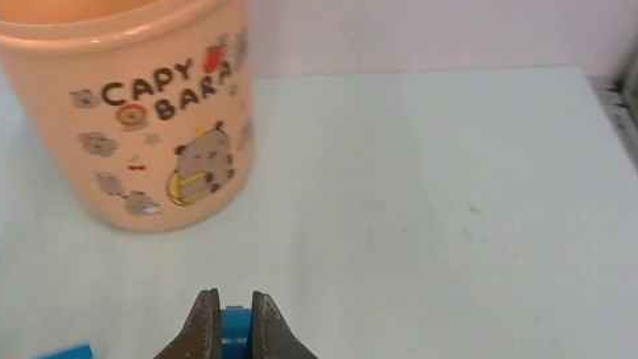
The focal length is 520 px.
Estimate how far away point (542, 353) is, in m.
0.415
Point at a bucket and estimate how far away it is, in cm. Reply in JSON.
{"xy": [112, 25], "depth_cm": 33.9}
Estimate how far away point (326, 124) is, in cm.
60.8
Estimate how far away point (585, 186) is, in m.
0.514
